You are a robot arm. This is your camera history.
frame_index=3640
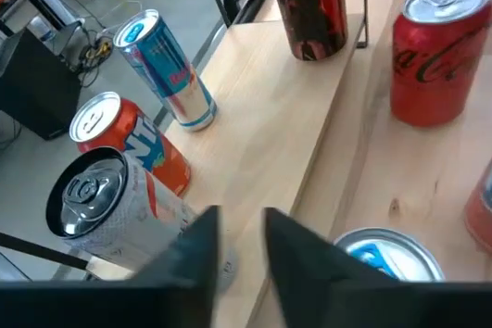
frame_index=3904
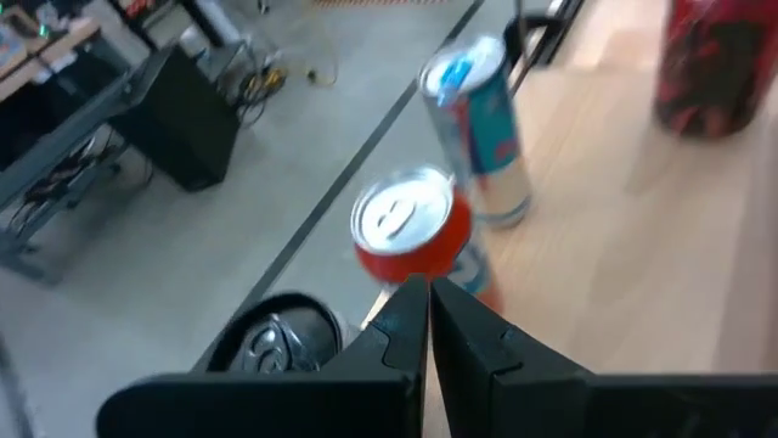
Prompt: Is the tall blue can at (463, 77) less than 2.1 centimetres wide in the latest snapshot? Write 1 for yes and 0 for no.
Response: 0

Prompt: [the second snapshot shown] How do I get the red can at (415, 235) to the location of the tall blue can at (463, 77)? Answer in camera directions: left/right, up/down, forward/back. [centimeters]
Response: Right 3.0 centimetres, up 8.9 centimetres, forward 3.9 centimetres.

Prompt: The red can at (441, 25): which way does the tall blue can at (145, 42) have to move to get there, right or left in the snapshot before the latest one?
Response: Right.

